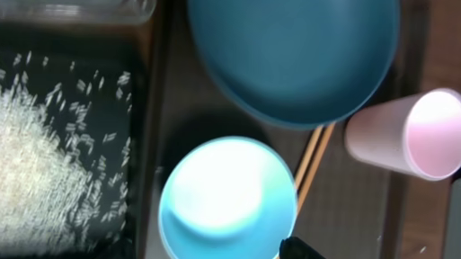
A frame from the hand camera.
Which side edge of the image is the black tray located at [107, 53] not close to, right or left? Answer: Right
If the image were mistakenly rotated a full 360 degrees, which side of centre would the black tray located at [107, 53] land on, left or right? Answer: Left
